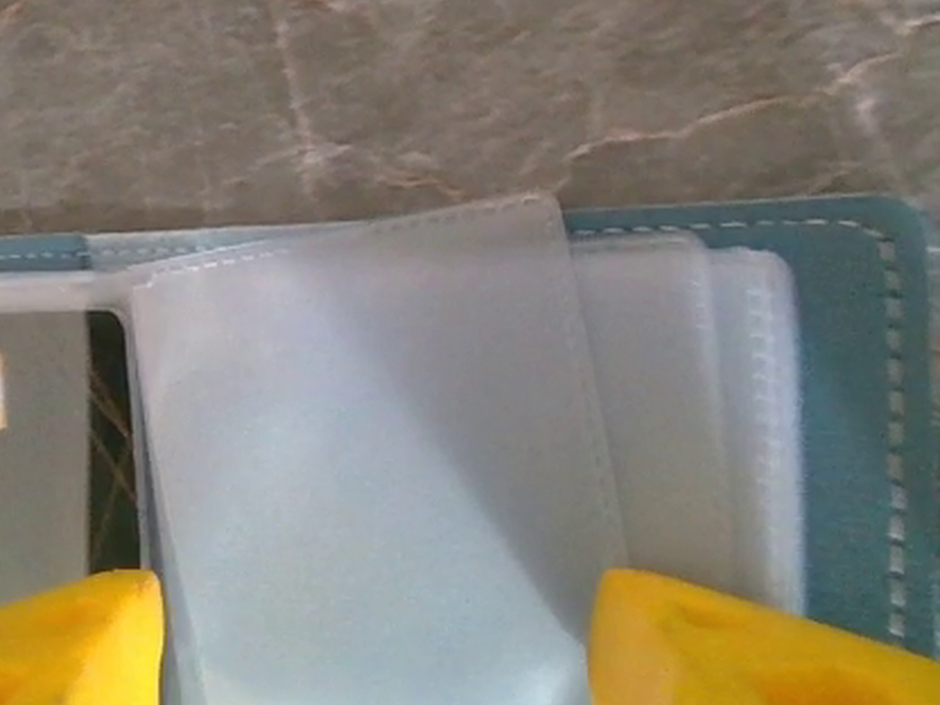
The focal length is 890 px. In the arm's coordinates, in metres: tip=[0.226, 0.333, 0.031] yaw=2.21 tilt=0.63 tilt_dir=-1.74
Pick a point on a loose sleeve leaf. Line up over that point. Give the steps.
Loose sleeve leaf: pixel (371, 471)
Where the gripper would land: (391, 607)
Gap right in the image ≈ -0.003 m
Gap up in the image ≈ 0.015 m
Image right, in the arm's axes = (cos(yaw), sin(yaw)) = (cos(2.21), sin(2.21)) = (-0.597, 0.803)
Image up, in the arm's axes = (-sin(yaw), cos(yaw)) = (-0.803, -0.597)
Move = gap right × image right + gap up × image up = -0.003 × (-0.597, 0.803) + 0.015 × (-0.803, -0.597) = (-0.010, -0.011) m
New position = tip + move = (0.226, 0.333) + (-0.010, -0.011) = (0.216, 0.322) m
Distance to move = √((-0.010)² + (-0.011)²) = 0.015 m
Lined up before moving (within 0.02 m)? 0.015 < 0.02, so yes
